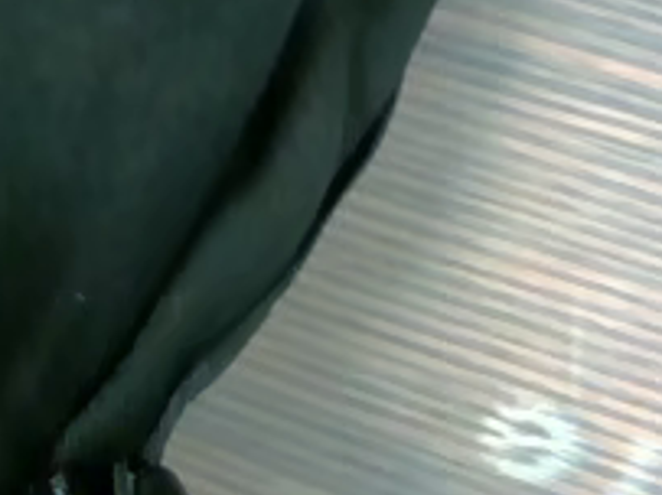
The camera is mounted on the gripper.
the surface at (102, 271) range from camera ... 11.0 centimeters
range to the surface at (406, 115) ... 12.1 centimeters
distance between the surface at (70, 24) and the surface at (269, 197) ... 2.7 centimeters
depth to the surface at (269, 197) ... 11.2 centimeters
